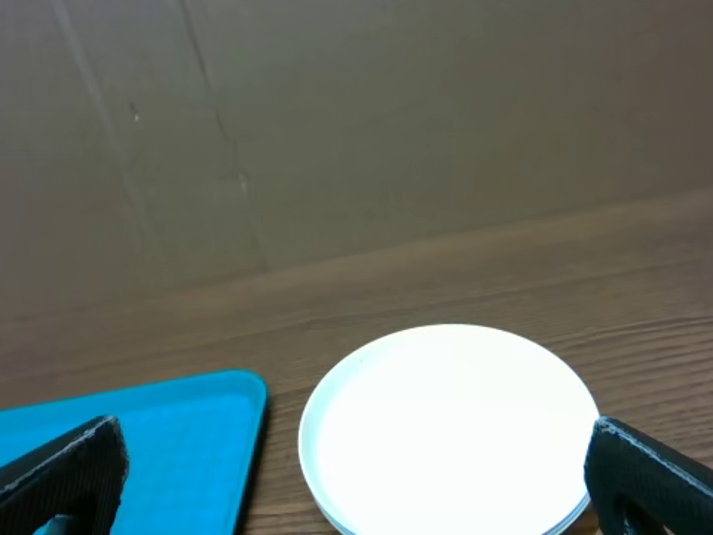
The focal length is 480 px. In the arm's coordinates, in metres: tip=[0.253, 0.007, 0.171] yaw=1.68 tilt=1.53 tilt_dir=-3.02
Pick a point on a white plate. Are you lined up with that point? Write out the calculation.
White plate: pixel (449, 418)
Where the gripper would land if lowered straight down: below the picture
Offset right in the picture ≈ 0.025 m
Offset up in the picture ≈ 0.182 m
Picture right, in the arm's axes = (cos(yaw), sin(yaw)) = (cos(1.68), sin(1.68)) = (-0.109, 0.994)
Picture up, in the arm's axes = (-sin(yaw), cos(yaw)) = (-0.994, -0.109)
Move = offset right · picture right + offset up · picture up = 0.025 · (-0.109, 0.994) + 0.182 · (-0.994, -0.109) = (-0.184, 0.005) m
Target = tip + move = (0.253, 0.007) + (-0.184, 0.005) = (0.069, 0.012) m
Length of the move = √((-0.184)² + 0.005²) = 0.184 m
Lined up (within 0.02 m)? 0.184 ≥ 0.02, so no
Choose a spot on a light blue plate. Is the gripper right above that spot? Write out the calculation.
Light blue plate: pixel (190, 418)
Where the gripper would land if lowered straight down: below the picture
Offset right in the picture ≈ -0.186 m
Offset up in the picture ≈ 0.234 m
Picture right, in the arm's axes = (cos(yaw), sin(yaw)) = (cos(1.68), sin(1.68)) = (-0.109, 0.994)
Picture up, in the arm's axes = (-sin(yaw), cos(yaw)) = (-0.994, -0.109)
Move = offset right · picture right + offset up · picture up = -0.186 · (-0.109, 0.994) + 0.234 · (-0.994, -0.109) = (-0.212, -0.210) m
Target = tip + move = (0.253, 0.007) + (-0.212, -0.210) = (0.041, -0.203) m
Length of the move = √((-0.212)² + (-0.210)²) = 0.298 m
Lined up (within 0.02 m)? 0.298 ≥ 0.02, so no
